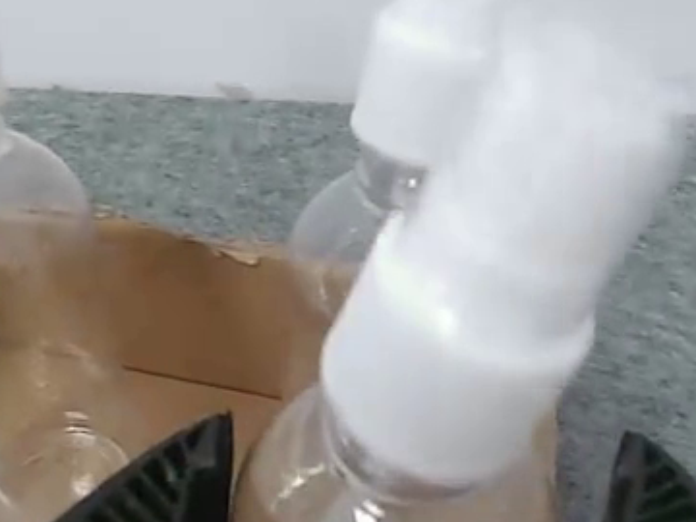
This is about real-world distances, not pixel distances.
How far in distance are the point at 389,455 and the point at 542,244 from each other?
0.097ft

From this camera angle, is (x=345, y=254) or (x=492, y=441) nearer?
(x=492, y=441)

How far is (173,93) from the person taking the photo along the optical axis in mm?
359

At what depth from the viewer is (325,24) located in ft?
1.118

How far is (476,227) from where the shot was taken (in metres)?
0.080

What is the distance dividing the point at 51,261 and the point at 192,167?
17.0 cm

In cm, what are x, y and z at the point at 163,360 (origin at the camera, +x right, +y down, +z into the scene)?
(-5.0, 2.7, 23.7)

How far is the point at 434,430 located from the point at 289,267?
0.405ft

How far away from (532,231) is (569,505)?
15.9cm

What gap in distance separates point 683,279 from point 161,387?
0.560ft

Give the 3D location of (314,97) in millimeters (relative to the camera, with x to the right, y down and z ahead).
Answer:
(-14, -67, 360)

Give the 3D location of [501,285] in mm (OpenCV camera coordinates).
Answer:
(14, 2, 81)

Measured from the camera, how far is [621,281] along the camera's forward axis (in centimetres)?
28.5

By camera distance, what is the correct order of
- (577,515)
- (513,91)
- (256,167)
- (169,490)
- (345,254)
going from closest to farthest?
(513,91), (169,490), (345,254), (577,515), (256,167)

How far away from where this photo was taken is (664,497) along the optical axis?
4.17 inches

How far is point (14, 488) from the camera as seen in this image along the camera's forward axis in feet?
0.679

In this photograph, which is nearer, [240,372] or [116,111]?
[240,372]

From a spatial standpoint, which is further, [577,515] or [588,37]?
[588,37]

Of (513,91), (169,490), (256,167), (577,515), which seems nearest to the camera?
(513,91)

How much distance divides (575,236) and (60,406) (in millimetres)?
180

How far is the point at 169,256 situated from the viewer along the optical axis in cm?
21.4

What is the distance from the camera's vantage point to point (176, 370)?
23.8 centimetres

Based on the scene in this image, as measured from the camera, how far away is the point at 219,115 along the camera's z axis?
0.348 m
